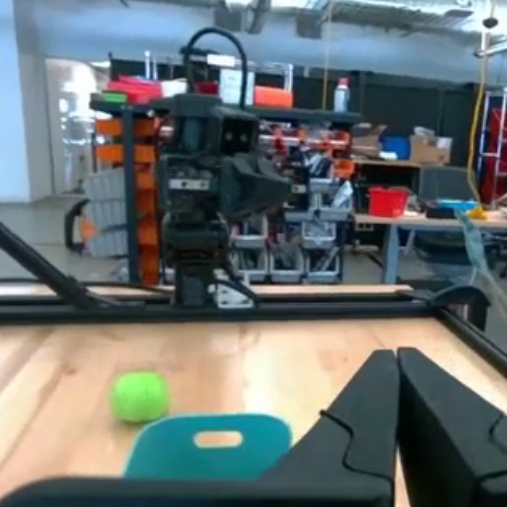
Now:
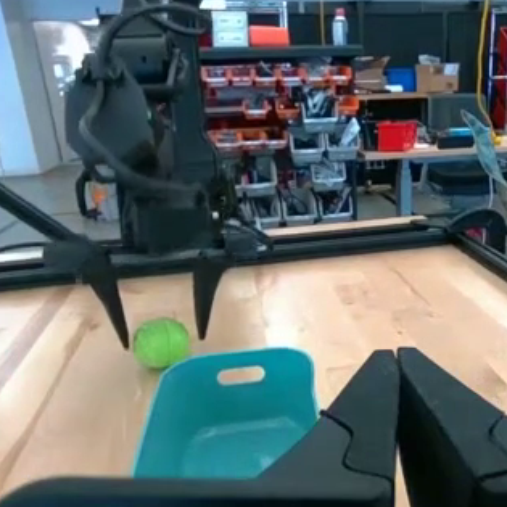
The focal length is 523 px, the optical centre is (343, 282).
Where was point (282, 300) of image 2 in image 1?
[263, 360]
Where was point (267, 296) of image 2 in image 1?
[249, 355]
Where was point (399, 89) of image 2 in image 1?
[393, 156]
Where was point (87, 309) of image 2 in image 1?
[66, 353]
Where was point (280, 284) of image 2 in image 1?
[263, 342]
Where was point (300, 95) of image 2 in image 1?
[297, 155]
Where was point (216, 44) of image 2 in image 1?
[222, 100]
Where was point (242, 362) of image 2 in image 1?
[220, 426]
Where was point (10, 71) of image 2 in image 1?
[16, 102]
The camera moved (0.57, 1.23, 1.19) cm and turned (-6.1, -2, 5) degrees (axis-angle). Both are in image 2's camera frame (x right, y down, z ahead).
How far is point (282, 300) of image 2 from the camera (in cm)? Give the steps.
Match in image 1: (263, 360)
Lens distortion: small
With the camera's turn undone = (263, 360) rotated by (6.1, 2, -5) degrees = (287, 309)
Disparity in y = 309 - 300 = 9 px, too small to triangulate
Depth by eye ≈ 62.0 cm
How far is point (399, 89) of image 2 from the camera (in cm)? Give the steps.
Match in image 1: (393, 156)
Lens distortion: small
With the camera's turn undone = (393, 156) rotated by (6.1, 2, -5) degrees = (399, 90)
Disparity in y = 90 - 89 = 1 px, too small to triangulate
Depth by eye ≈ 358.0 cm
